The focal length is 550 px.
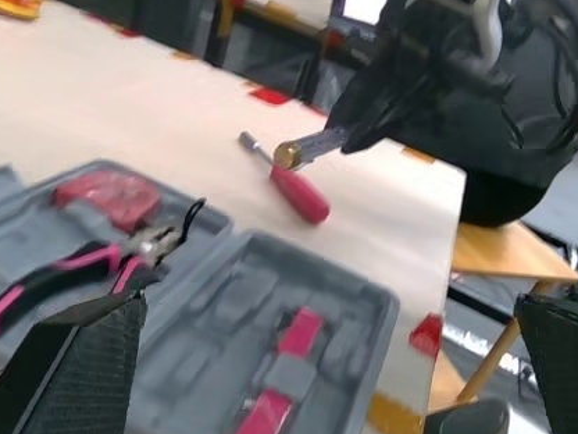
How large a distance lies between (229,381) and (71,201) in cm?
17.2

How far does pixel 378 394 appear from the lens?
0.315 meters

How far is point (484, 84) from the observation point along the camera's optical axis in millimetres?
337

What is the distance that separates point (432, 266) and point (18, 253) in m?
0.328

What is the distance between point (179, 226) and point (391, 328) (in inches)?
6.16

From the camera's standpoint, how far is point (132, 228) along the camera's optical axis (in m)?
0.361

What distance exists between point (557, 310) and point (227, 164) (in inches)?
17.44

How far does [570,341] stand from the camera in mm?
84

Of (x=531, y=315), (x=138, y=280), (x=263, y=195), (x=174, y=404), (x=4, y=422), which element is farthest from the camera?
(x=263, y=195)

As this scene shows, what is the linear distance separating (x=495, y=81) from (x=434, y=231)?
0.743 ft

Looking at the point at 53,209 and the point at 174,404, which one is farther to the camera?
the point at 53,209

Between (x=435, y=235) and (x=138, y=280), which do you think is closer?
(x=138, y=280)

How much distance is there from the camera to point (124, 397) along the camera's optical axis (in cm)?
8.9

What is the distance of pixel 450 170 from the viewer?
0.733m

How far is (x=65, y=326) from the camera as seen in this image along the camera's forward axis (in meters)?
0.075

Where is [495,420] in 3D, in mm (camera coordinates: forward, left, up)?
(423, -164, -161)

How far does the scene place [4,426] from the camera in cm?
5.9

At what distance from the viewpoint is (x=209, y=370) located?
10.62 inches

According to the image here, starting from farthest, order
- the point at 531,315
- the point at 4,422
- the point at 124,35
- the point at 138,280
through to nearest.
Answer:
1. the point at 124,35
2. the point at 138,280
3. the point at 531,315
4. the point at 4,422

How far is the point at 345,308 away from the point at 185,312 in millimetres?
113

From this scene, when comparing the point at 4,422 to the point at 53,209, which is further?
the point at 53,209

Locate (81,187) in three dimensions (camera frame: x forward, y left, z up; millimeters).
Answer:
(368, 139, 20)

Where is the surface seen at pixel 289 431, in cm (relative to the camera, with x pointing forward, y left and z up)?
(25.4, -0.1, -10.2)
